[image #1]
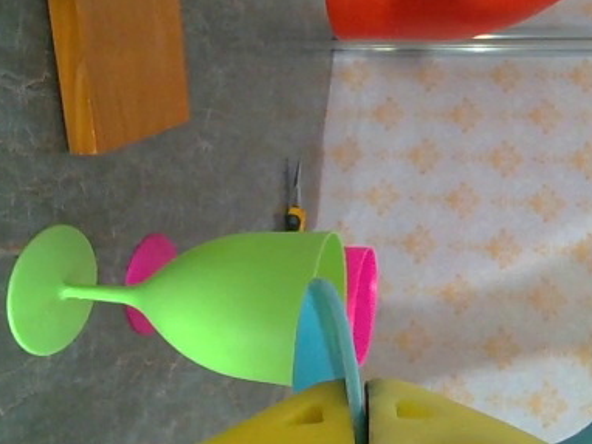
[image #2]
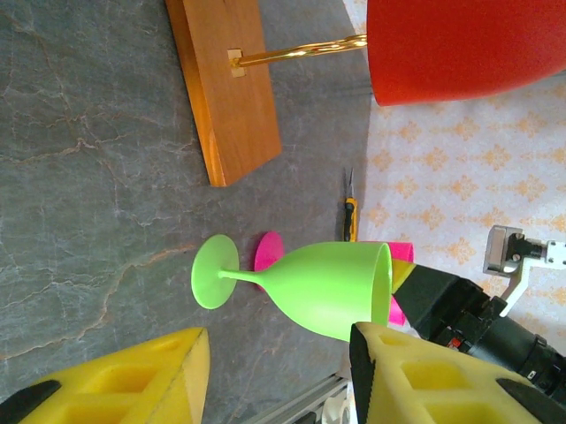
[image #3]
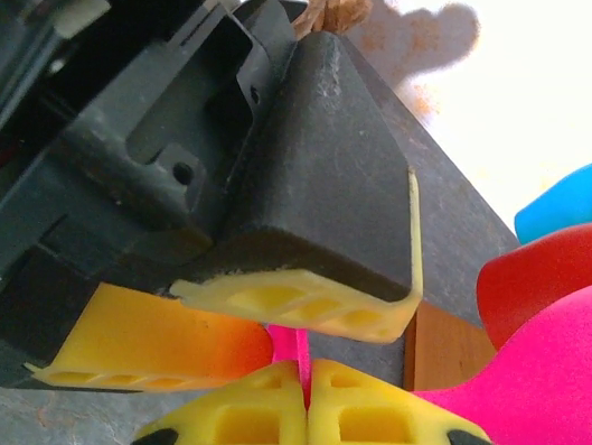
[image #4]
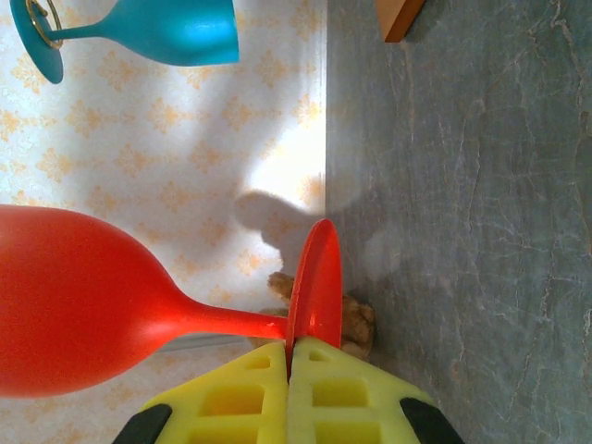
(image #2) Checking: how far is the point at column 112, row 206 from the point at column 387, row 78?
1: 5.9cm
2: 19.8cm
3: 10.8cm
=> 2
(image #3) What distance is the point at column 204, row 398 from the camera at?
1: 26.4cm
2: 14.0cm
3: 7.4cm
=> 3
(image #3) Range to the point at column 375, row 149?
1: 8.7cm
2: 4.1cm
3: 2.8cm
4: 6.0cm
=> 1
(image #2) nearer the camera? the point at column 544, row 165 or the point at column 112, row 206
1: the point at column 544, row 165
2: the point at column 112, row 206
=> 2
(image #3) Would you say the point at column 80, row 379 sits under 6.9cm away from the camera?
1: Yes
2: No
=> 2
